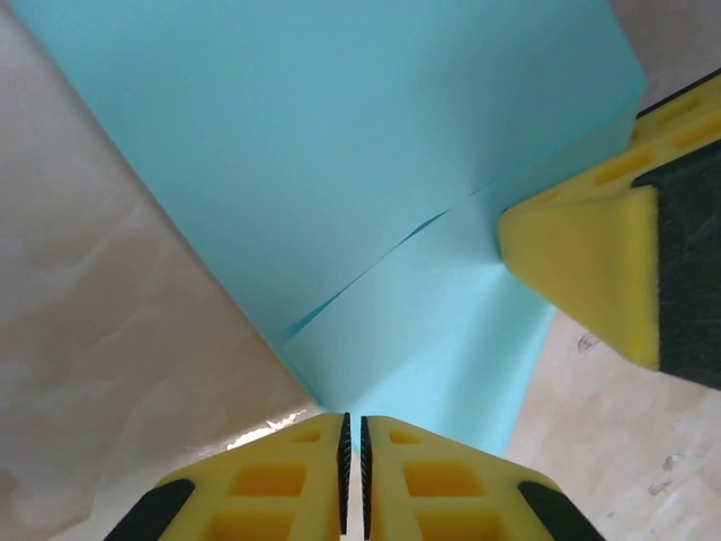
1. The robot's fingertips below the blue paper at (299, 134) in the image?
Yes.
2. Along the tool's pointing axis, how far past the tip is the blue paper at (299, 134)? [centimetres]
About 2.6 cm, forward only.
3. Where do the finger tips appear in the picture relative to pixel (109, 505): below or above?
In the picture, the finger tips are above pixel (109, 505).
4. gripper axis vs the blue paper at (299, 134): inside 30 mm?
No.
